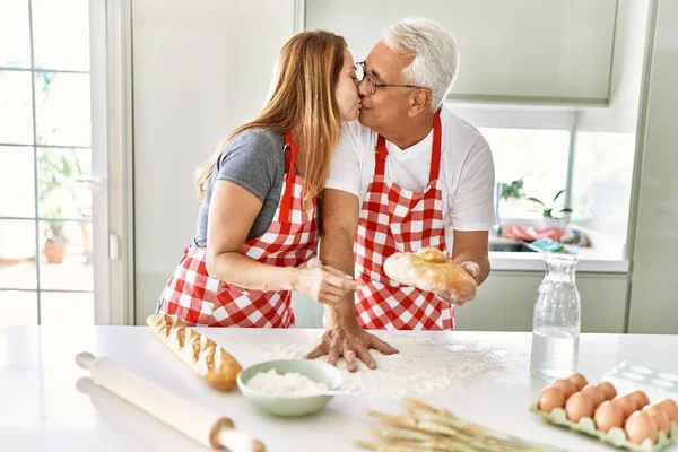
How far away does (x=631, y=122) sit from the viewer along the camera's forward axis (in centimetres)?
255

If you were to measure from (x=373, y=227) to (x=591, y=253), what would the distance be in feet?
4.32

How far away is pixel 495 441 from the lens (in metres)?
0.92

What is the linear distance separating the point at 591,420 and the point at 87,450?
0.74 metres

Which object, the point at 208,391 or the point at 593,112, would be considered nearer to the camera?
the point at 208,391

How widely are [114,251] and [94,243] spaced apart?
8cm

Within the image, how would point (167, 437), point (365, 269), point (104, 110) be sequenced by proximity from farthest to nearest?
point (104, 110) > point (365, 269) > point (167, 437)

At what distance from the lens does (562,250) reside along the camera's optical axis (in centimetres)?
272

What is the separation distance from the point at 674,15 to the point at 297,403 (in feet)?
7.37

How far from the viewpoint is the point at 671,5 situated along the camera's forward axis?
2.46 m

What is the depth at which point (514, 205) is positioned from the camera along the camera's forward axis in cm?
306

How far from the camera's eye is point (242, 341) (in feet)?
4.54

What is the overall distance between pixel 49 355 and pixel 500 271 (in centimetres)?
174

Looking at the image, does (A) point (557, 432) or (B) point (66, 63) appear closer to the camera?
(A) point (557, 432)

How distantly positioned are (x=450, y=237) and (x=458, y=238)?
23cm

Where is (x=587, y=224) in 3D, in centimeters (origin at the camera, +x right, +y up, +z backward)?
(111, 1, -290)

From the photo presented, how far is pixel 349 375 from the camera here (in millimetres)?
1216

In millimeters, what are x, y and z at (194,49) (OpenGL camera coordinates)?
(-517, 635, -2334)

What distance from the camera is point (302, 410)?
1.01 meters

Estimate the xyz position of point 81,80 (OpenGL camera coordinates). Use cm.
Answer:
(-99, 56, -250)

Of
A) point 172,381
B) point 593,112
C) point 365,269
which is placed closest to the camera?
point 172,381

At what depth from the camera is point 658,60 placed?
8.15 feet

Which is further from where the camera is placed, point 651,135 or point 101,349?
point 651,135
